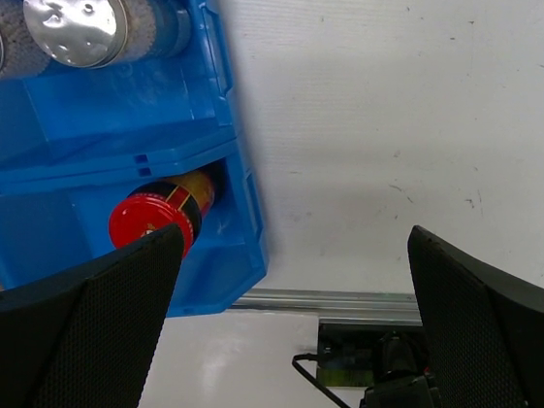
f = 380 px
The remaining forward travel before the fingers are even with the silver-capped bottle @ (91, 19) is 144 millimeters.
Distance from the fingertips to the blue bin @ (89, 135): 361 millimeters.
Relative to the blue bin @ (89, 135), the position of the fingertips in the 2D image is lower.
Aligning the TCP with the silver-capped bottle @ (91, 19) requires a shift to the left.
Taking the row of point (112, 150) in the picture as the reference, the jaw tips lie below it.
